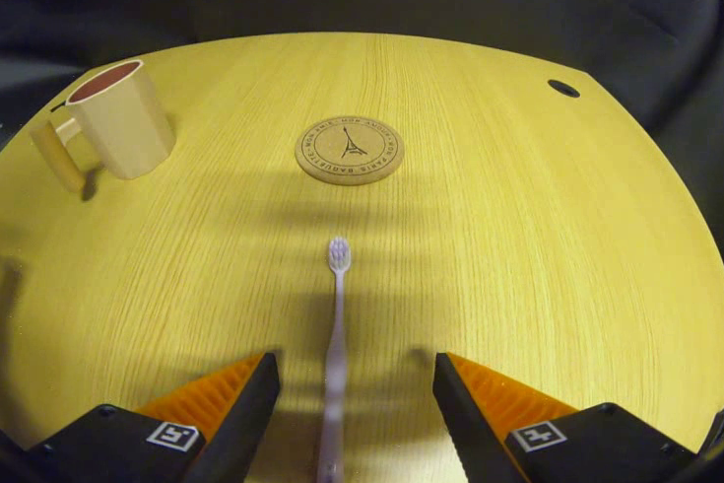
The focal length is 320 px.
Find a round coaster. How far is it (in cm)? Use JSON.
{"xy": [351, 150], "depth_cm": 26.6}
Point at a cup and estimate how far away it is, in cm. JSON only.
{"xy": [110, 103], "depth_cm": 18.7}
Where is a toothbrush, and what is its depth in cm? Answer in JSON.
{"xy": [333, 381], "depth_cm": 15.1}
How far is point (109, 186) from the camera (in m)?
0.25
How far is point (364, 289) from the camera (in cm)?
18.9
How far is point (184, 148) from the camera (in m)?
0.27
